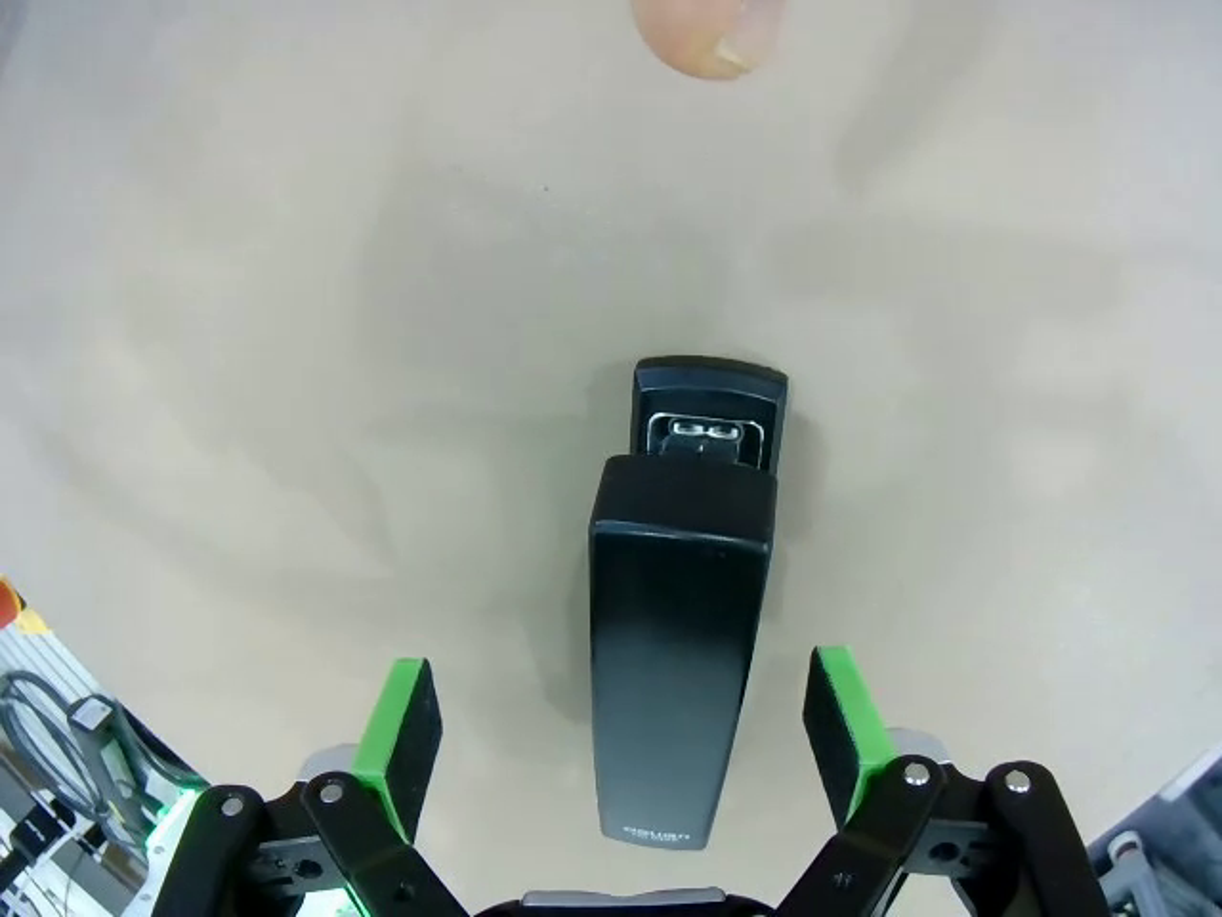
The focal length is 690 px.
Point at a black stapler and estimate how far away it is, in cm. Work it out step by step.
Position in the image: (682, 637)
Endpoints: (591, 589), (759, 613)
Apparent size = √((759 - 591)² + (613 - 589)²) = 170 px
Physical size ≈ 2.6 cm
Distance from the camera = focal length × physical size / apparent size = 690 × 2.6 / 170 = 10.6 cm
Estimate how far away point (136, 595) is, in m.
0.215
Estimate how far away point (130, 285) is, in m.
0.167
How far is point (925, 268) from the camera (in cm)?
12.9
